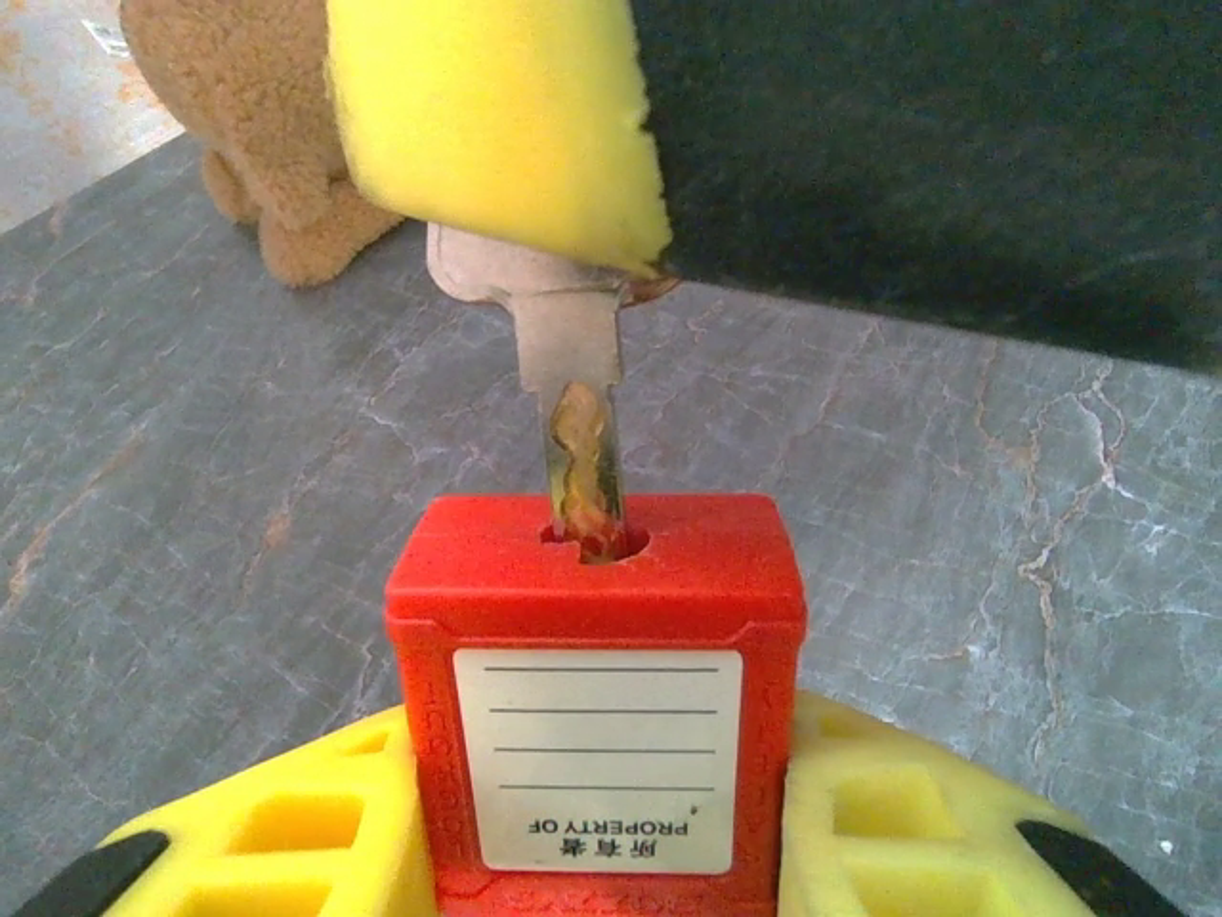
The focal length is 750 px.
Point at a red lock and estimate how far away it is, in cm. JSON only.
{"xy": [600, 711], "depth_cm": 7.1}
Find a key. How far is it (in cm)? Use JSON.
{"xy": [562, 304], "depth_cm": 6.9}
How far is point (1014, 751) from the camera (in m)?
0.214
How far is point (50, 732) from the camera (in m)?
0.266
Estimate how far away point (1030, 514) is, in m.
0.254
